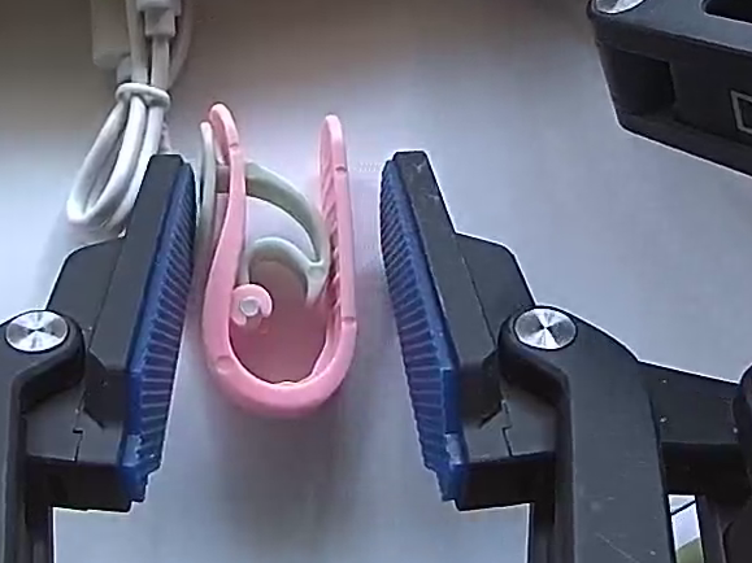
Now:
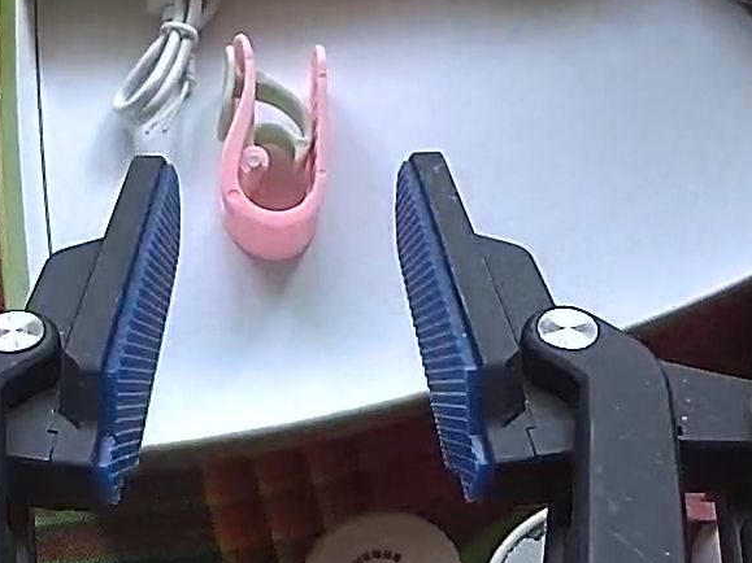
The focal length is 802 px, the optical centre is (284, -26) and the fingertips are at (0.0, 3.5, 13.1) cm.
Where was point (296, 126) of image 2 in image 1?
[306, 241]
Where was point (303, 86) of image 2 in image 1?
[309, 176]
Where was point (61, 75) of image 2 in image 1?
out of view
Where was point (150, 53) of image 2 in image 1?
[107, 132]
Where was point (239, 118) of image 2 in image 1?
[227, 236]
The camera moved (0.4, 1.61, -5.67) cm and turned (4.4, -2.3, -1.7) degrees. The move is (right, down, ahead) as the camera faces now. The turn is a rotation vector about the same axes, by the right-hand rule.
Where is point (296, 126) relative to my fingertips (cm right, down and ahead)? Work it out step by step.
Same point in image 1: (306, 241)
Lens distortion: small
With the camera's turn undone = (306, 241) rotated by (-4.4, 2.3, 1.7) degrees = (330, 313)
Disparity in y = 313 - 126 = 187 px
Pixels from centre = 313 - (-26) = 339 px
Depth = (focal length * move down - pixels from centre * move ahead) / disparity = (802 * 1.61 - 339 * (-5.67)) / 187 = (1291.22 - (-1922.13)) / 187 = 3213.35 / 187 = 17.2 cm
Right of the camera = (x - centre x) * depth / focal length = (296 - 284) * 17.2 / 802 = 0.3 cm
Down from the camera = (y - centre y) * depth / focal length = (126 - (-26)) * 17.2 / 802 = 3.3 cm
Offset = (right, down, depth) - fingertips = (0.3, 3.3, 17.2) - (0.0, 3.5, 13.1) = (0.3, -0.2, 4.1) cm
Is that point where the fingertips would close? no
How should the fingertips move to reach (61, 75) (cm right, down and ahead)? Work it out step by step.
Same point in image 1: out of view, so can't triangulate
Depth by eye ~ 18.8 cm
Right of the camera ~ -5.4 cm
Down from the camera ~ 2.5 cm
Offset = (right, down, depth) - fingertips = (-5.4, 2.5, 18.8) - (0.0, 3.5, 13.1) = (-5.4, -1.0, 5.7) cm
Is that point where the fingertips would close? no
